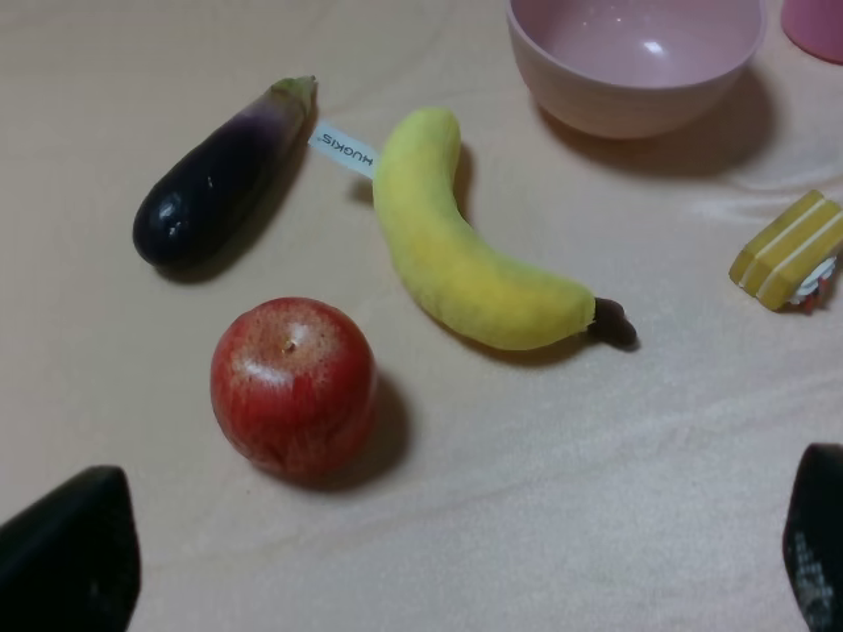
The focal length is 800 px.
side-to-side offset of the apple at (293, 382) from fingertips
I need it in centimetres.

5.8 cm left

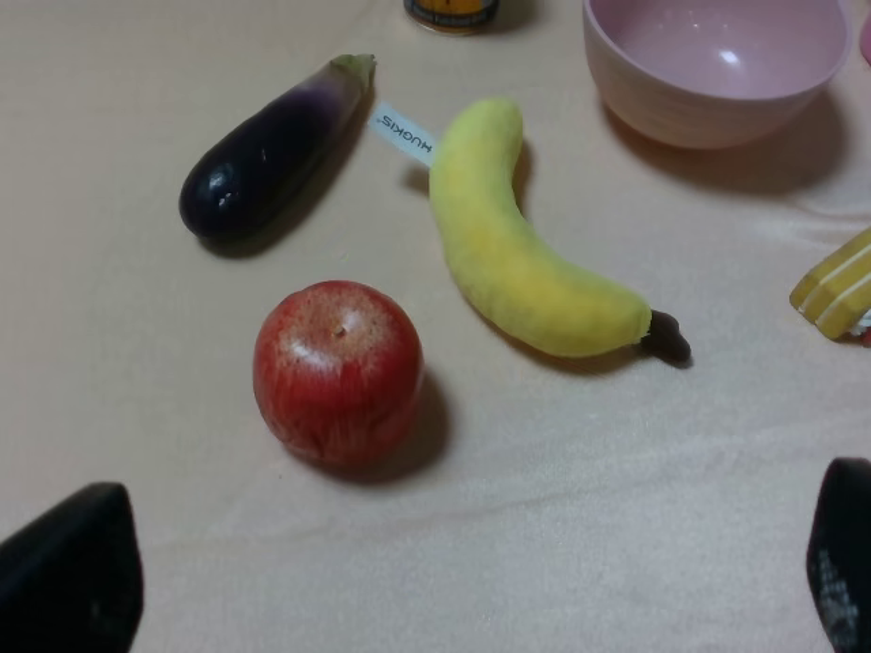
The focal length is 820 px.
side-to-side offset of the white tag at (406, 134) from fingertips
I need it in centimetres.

2.1 cm left

